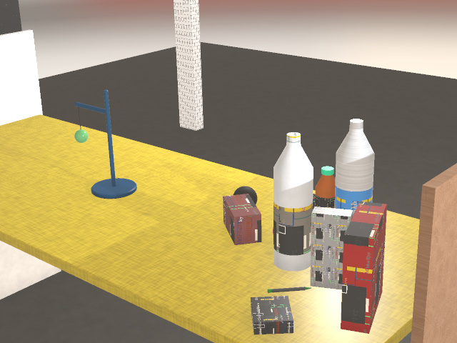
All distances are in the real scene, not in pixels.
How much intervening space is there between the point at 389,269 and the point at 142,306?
0.559m

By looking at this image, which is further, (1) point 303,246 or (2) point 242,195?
(2) point 242,195

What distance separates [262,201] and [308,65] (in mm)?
4848

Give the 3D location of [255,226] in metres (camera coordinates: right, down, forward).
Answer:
(0.067, 0.134, 1.796)

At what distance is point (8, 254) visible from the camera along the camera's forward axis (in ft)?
9.675

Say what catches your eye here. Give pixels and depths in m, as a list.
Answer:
- box (271, 315): 1.449 m

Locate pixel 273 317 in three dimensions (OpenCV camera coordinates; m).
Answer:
(0.088, 0.285, 1.441)

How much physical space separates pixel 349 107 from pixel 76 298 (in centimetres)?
304.1

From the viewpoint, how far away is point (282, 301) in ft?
4.915

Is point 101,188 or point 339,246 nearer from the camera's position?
point 339,246

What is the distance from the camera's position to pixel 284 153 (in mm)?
1607

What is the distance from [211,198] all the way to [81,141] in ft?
1.380

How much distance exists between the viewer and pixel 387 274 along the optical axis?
1647 millimetres

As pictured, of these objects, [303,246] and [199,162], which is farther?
[199,162]

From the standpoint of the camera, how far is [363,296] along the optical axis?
1406mm

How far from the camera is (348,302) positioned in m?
1.422

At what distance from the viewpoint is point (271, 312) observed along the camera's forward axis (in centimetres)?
145.9

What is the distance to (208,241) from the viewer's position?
1.823 metres
